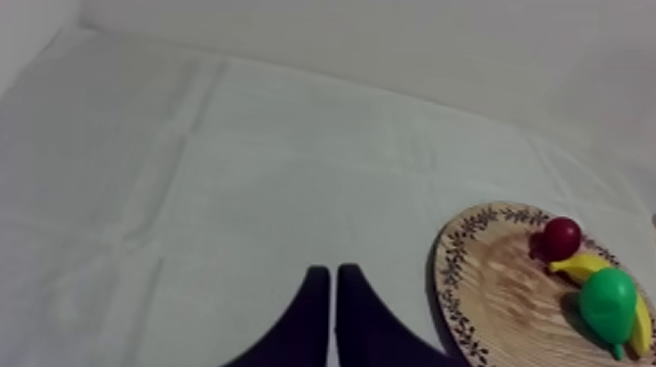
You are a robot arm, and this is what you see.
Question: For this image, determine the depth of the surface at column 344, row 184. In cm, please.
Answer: About 47.6 cm.

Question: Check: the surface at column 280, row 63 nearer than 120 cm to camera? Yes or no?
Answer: Yes.

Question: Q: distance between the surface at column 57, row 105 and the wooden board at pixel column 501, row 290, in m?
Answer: About 0.528 m.

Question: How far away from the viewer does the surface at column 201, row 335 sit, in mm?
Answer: About 286 mm.

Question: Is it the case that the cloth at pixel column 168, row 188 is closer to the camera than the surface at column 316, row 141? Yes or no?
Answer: Yes.

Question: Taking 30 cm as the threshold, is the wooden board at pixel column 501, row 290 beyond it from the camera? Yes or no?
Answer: Yes.

